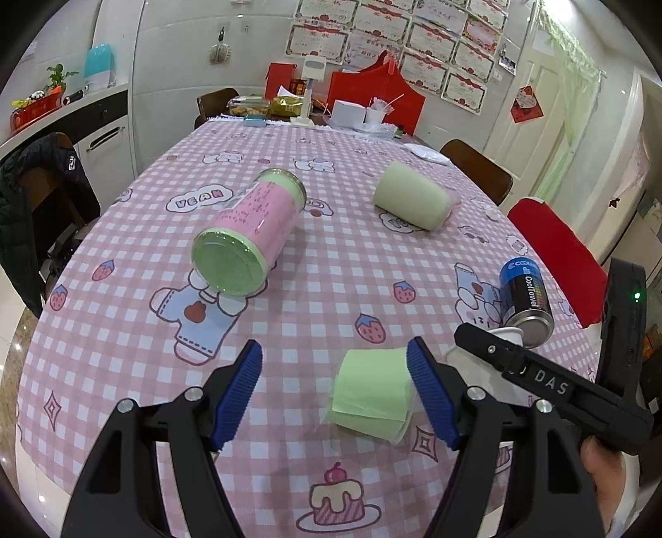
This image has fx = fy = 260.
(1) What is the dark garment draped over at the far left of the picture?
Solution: It is draped over a chair.
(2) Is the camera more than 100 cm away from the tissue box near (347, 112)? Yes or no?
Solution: no
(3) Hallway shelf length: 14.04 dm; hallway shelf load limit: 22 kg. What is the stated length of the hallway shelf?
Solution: 14.04 dm
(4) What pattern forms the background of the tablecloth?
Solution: The tablecloth has a pink and white checked gingham pattern.
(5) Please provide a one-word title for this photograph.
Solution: Tabletop
